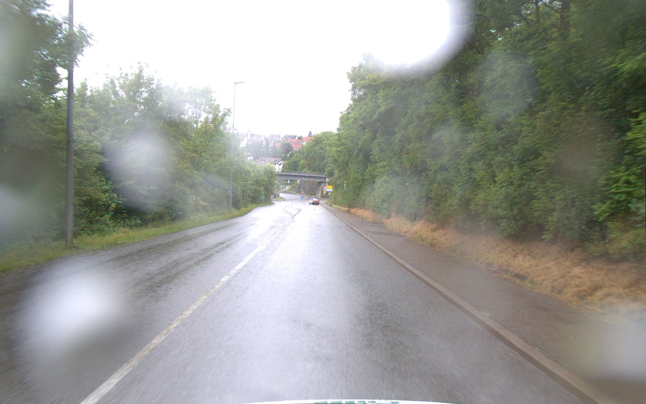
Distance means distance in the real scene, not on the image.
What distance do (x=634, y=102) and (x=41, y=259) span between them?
12021mm

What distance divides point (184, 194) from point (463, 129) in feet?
58.7

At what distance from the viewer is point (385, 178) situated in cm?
3817

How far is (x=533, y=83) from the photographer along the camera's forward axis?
45.7 ft

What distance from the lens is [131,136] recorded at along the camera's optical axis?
75.9ft

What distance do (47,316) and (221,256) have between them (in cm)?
757

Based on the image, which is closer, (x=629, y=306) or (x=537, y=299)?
(x=629, y=306)

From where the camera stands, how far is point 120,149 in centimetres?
2110

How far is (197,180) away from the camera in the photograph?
122ft

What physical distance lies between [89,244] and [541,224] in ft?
39.5

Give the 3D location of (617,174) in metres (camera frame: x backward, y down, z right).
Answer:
(-9.60, -0.40, 5.12)

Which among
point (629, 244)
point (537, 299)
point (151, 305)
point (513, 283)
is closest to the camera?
point (151, 305)

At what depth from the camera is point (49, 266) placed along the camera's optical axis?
11629 mm

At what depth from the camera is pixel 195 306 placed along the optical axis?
7.67 m

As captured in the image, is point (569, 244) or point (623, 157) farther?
point (569, 244)

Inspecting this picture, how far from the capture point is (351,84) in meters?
33.7

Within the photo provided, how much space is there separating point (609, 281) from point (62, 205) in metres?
14.4

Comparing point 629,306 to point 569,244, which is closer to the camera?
point 629,306

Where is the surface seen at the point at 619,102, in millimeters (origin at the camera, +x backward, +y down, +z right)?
(-10723, -1809, 5753)

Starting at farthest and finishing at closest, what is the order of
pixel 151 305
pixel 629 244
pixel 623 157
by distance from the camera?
pixel 623 157
pixel 629 244
pixel 151 305

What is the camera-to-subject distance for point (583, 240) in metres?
10.7

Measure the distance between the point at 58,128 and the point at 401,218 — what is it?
20.7 m

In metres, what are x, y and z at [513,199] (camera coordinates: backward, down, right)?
(-14.13, 0.03, 4.83)
